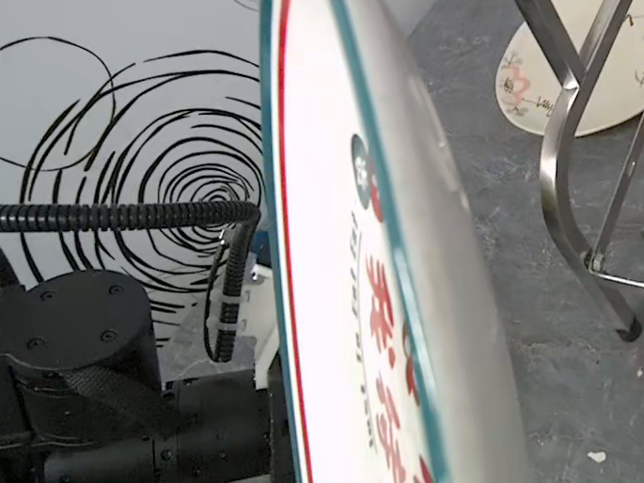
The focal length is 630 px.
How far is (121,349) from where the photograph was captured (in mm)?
330

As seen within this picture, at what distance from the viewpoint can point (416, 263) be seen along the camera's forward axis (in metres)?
0.068

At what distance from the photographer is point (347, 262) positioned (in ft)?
0.604

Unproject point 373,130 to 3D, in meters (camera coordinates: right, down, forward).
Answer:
(0.006, -0.012, 0.076)

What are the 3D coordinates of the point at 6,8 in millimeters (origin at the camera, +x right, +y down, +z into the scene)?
(-267, -200, 664)

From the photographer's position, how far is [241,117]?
78.7cm

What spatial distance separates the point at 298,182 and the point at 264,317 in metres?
0.206

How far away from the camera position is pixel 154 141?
754 mm

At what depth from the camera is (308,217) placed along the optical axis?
0.651 feet

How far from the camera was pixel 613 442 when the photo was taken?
0.359 metres

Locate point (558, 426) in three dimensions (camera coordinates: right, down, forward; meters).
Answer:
(0.150, 0.112, 0.390)

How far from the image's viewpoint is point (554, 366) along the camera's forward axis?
0.410 m

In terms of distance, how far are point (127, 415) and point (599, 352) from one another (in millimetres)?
268

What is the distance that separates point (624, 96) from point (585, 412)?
24.8cm

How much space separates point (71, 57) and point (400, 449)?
0.626 m

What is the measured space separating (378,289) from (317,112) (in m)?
0.047

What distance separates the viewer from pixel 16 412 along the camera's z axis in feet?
1.157

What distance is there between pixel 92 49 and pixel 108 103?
5.2 cm
